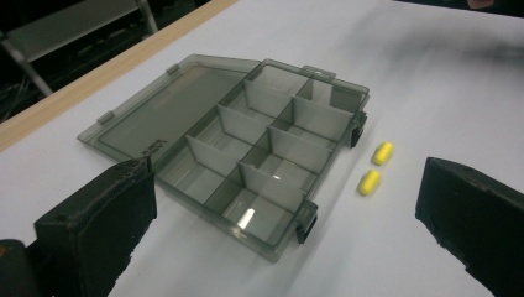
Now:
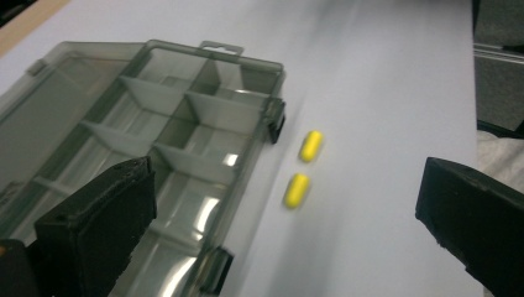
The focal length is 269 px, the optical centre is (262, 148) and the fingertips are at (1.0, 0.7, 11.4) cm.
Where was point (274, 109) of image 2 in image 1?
[359, 119]
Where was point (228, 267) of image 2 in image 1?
[313, 223]
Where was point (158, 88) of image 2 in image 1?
[271, 91]
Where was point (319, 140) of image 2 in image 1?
[390, 150]
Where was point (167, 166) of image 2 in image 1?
[269, 149]
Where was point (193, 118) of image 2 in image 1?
[291, 118]
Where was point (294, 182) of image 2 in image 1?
[368, 176]
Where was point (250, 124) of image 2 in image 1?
[339, 126]
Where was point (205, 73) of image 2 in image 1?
[305, 88]
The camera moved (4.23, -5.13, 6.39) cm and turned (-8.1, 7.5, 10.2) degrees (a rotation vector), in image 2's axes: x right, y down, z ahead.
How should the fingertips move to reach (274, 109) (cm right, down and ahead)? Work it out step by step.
In image 1: (359, 119)
Lens distortion: small
Corrected for the turn = (359, 119) rotated by (8.1, -7.5, -10.2) degrees = (313, 68)
Disparity in y = 68 - 109 = -41 px
Pixels from centre = 68 - 148 = -80 px
Depth = (focal length * move down - pixels from centre * move ahead) / disparity = (269 * (-5.13) - (-80) * 6.39) / (-41) = (-1379.97 - (-511.2)) / (-41) = -868.77 / (-41) = 21.2 cm
Right of the camera = (x - centre x) * depth / focal length = (274 - 262) * 21.2 / 269 = 0.9 cm
Down from the camera = (y - centre y) * depth / focal length = (109 - 148) * 21.2 / 269 = -3.1 cm
Offset = (right, down, depth) - fingertips = (0.9, -3.1, 21.2) - (1.0, 0.7, 11.4) = (-0.1, -3.8, 9.8) cm
Would closing now pinch that exact spot? no
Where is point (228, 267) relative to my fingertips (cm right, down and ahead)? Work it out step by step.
In image 1: (313, 223)
Lens distortion: small
Corrected for the turn = (313, 223) rotated by (8.1, -7.5, -10.2) degrees = (285, 176)
Disparity in y = 176 - 267 = -91 px
Pixels from centre = 176 - 148 = 28 px
Depth = (focal length * move down - pixels from centre * move ahead) / disparity = (269 * (-5.13) - 28 * 6.39) / (-91) = (-1379.97 - 178.92) / (-91) = -1558.89 / (-91) = 17.1 cm
Right of the camera = (x - centre x) * depth / focal length = (228 - 262) * 17.1 / 269 = -2.2 cm
Down from the camera = (y - centre y) * depth / focal length = (267 - 148) * 17.1 / 269 = 7.6 cm
Offset = (right, down, depth) - fingertips = (-2.2, 7.6, 17.1) - (1.0, 0.7, 11.4) = (-3.2, 6.9, 5.7) cm
Would closing now pinch that exact spot? no
